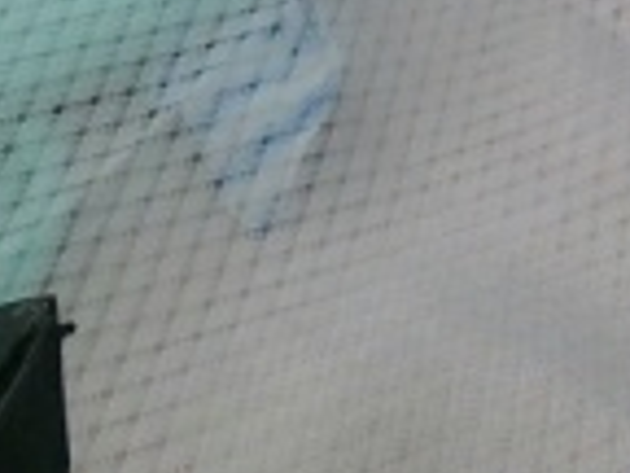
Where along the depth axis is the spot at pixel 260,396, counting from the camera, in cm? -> Somewhere near 18 cm.
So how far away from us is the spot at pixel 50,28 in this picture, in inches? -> It's 8 in away.
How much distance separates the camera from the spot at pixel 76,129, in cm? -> About 20 cm from the camera.
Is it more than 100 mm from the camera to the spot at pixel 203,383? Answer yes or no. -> Yes
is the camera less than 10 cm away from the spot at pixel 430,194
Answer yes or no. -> No
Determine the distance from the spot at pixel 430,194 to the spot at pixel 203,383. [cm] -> Around 7 cm.
